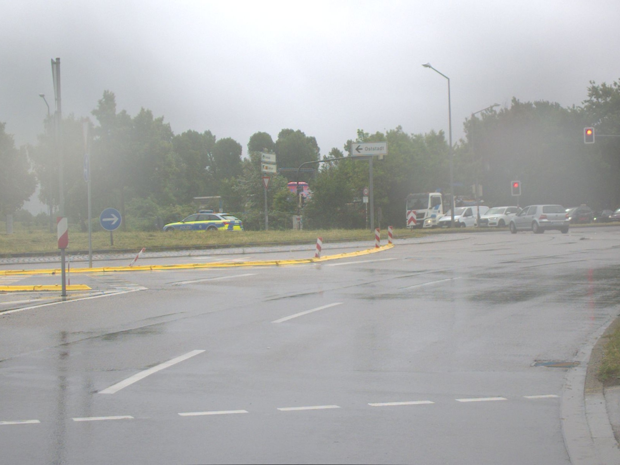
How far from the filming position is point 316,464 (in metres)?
7.77

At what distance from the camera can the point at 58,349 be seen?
68.1 ft

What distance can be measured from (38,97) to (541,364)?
10.8 metres

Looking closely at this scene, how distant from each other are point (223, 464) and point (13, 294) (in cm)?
1419

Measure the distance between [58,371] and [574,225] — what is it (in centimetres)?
4675

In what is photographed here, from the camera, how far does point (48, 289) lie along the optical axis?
2194 cm

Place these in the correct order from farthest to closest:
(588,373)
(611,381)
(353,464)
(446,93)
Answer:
(446,93) → (588,373) → (611,381) → (353,464)

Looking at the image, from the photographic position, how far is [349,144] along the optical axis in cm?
4574

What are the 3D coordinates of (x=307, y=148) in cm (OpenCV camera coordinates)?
(-7, -285, 4561)

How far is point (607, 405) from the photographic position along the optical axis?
10247 millimetres

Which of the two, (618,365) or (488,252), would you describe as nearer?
(618,365)

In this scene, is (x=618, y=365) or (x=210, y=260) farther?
(x=210, y=260)

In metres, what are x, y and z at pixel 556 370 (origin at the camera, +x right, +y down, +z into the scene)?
(2.29, 1.27, 12.34)

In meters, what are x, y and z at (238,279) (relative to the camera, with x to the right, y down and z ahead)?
(-1.32, 0.86, 24.42)

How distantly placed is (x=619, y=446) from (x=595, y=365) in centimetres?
435

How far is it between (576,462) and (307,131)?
125ft

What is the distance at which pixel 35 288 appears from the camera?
2172 centimetres

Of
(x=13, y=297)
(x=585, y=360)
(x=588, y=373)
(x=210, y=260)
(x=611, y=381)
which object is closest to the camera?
(x=611, y=381)

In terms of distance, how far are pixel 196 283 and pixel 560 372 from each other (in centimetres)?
1196

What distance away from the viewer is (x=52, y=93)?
2068cm

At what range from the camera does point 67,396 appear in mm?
20827

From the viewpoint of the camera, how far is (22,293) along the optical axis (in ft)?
69.9

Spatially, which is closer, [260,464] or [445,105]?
[260,464]
